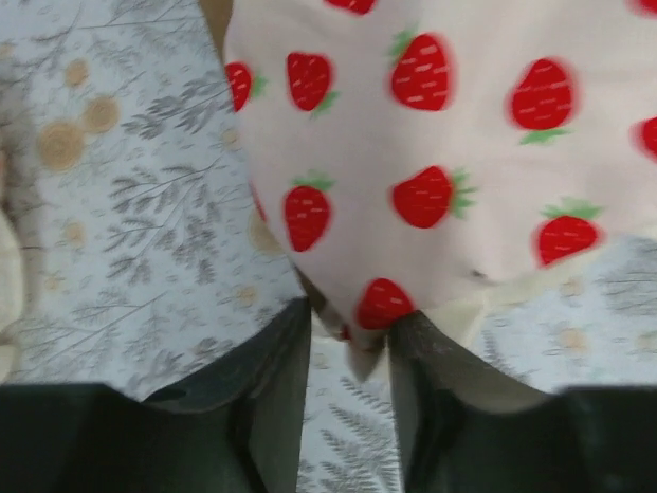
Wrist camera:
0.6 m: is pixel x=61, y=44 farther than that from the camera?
No
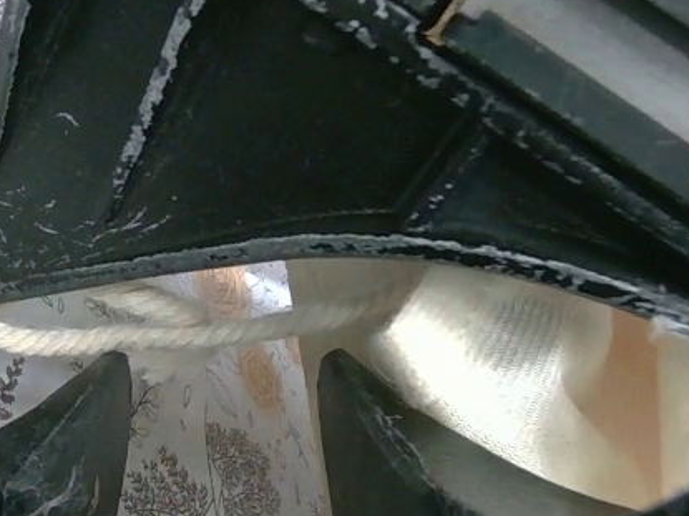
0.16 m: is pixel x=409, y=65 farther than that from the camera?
No
